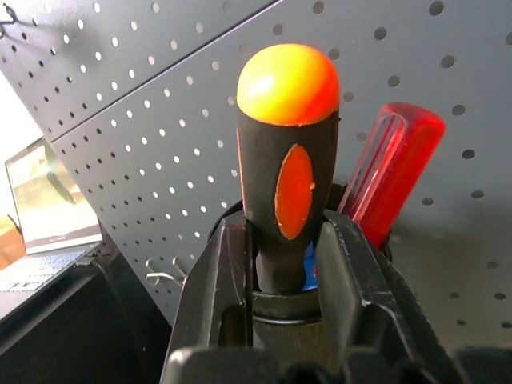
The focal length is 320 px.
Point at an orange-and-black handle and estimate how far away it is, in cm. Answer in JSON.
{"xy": [289, 84], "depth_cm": 6.6}
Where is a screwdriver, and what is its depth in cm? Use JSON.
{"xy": [406, 135], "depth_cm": 10.1}
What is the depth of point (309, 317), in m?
0.12
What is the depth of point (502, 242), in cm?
17.7
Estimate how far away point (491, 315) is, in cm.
20.0
